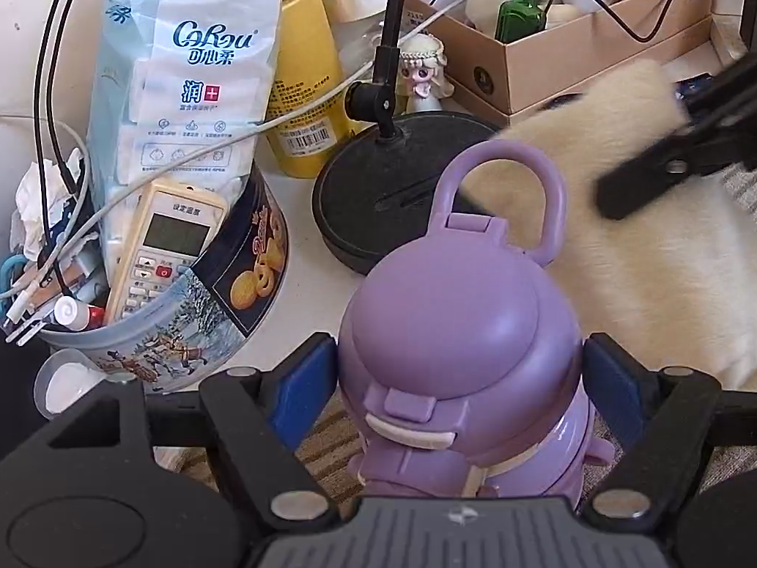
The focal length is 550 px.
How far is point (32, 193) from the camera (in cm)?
32.1
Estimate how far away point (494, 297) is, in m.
0.124
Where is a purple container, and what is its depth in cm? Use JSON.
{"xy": [459, 337], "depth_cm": 12.0}
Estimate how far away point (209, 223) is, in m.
0.315
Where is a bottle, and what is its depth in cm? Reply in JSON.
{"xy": [520, 16], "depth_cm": 41.4}
